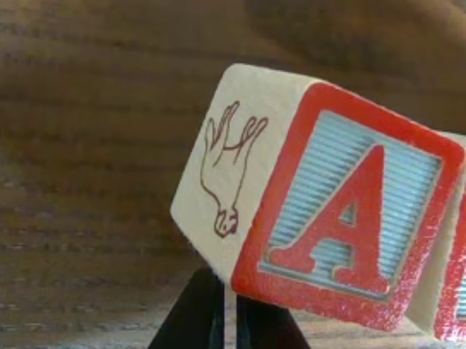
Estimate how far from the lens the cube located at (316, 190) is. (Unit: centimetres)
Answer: The depth is 7.4 centimetres.
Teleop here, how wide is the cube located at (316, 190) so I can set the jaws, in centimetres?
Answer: I'd estimate 3.9 centimetres.
